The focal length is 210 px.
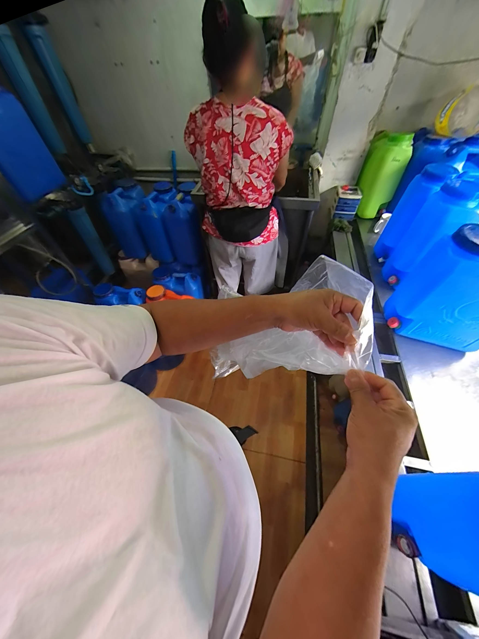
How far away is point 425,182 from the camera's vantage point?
85.0 centimetres

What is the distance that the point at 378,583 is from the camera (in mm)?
190

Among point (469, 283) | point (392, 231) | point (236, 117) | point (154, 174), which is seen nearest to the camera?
point (469, 283)

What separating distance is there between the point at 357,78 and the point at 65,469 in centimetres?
167.0

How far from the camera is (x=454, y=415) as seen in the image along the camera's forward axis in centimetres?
68.2

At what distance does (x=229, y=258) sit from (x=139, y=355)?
906mm

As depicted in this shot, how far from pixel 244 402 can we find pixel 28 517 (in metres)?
1.23

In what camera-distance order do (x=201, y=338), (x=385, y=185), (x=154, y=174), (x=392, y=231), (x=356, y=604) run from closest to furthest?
(x=356, y=604), (x=201, y=338), (x=392, y=231), (x=385, y=185), (x=154, y=174)

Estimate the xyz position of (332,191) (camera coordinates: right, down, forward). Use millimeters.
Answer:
(617, -849, 1399)

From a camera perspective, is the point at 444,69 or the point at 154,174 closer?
the point at 444,69

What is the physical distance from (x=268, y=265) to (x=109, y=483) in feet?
3.81

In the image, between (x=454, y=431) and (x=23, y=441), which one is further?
(x=454, y=431)

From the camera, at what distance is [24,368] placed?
16.2cm

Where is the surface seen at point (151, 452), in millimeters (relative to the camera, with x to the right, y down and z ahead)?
(-88, 133, 211)

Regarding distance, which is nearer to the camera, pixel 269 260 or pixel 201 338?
pixel 201 338

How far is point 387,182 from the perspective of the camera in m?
1.21

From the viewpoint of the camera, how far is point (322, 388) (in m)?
1.34

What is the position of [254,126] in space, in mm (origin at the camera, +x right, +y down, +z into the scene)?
(56, -695, 761)

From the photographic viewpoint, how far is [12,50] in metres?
0.95

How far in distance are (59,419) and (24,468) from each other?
0.105 feet

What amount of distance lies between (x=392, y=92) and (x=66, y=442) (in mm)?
1801

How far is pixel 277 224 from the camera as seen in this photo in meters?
1.07

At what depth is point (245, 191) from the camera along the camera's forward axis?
87.6cm
